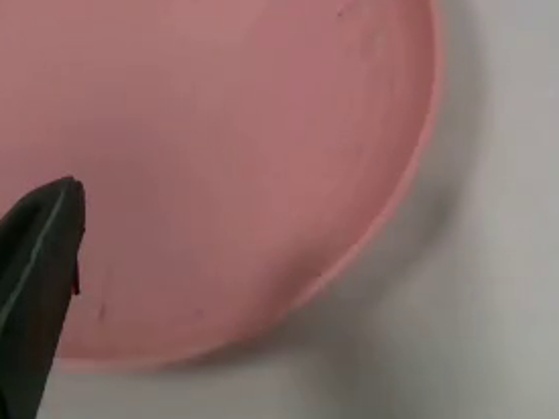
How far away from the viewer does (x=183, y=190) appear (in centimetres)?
22.0

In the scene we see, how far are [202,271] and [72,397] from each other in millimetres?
54

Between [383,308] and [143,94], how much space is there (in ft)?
0.37

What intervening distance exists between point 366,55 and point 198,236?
79 millimetres

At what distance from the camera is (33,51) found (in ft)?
0.80

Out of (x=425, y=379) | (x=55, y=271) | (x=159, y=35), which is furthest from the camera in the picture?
(x=159, y=35)

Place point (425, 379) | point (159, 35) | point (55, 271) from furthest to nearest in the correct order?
point (159, 35), point (425, 379), point (55, 271)

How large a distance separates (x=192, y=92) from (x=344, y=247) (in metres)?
0.09

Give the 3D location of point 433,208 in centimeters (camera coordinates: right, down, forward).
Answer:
(4.8, 0.0, 20.8)

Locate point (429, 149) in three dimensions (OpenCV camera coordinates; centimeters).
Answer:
(4.9, -1.9, 21.5)

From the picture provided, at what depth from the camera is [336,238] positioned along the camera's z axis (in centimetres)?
19.1

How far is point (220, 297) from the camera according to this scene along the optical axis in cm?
19.8

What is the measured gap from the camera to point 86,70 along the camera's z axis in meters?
0.24

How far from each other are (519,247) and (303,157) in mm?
72

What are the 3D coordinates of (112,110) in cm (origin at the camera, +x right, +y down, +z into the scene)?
(-5.8, -3.4, 23.5)

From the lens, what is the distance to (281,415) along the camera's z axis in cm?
19.0

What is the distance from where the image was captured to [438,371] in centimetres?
19.0

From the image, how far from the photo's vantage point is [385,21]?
0.702ft

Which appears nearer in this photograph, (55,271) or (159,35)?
(55,271)

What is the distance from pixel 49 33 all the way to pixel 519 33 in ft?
0.55

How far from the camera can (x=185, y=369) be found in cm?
19.8

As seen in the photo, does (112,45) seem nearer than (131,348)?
No

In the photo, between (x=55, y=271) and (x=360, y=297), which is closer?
(x=55, y=271)
